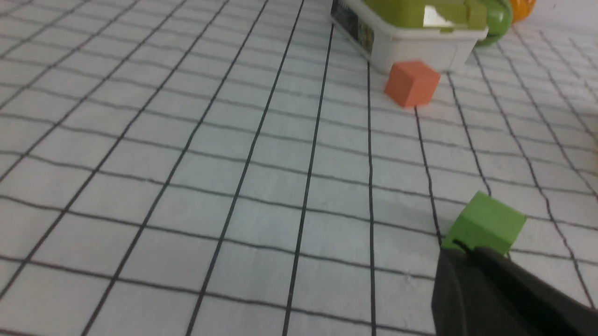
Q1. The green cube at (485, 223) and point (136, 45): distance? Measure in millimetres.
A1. about 362 mm

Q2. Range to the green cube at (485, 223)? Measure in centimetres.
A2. about 25.7 cm

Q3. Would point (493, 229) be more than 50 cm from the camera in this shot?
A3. no

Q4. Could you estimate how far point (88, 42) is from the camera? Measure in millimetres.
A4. about 414 mm

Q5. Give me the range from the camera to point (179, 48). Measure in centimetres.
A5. about 43.8 cm

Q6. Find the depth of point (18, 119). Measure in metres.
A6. about 0.311 m

